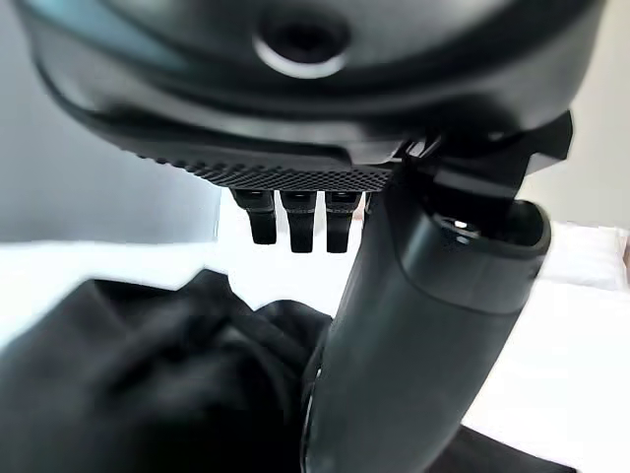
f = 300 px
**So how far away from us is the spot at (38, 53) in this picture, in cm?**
Close to 4.8 cm.

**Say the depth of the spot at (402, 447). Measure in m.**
I'd say 0.079 m.

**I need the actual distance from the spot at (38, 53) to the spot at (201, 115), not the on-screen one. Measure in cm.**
Roughly 2.7 cm.

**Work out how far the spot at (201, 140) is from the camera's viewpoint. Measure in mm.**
Close to 61 mm.

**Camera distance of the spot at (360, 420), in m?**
I'd say 0.077 m.

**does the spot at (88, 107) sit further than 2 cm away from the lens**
Yes

